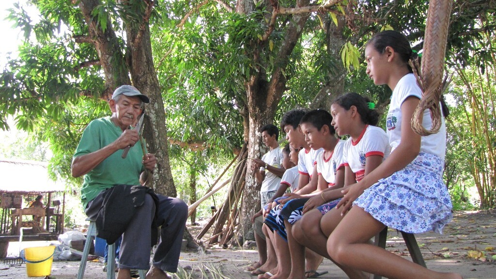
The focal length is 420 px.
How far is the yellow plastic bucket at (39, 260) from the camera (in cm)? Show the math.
Opposite edges: (45, 245), (45, 278)
Real size ≈ 29.6 cm
Apparent size = 278 - 245 = 33 px
Depth = focal length × real size / apparent size = 420 × 29.6 / 33 = 376.7 cm
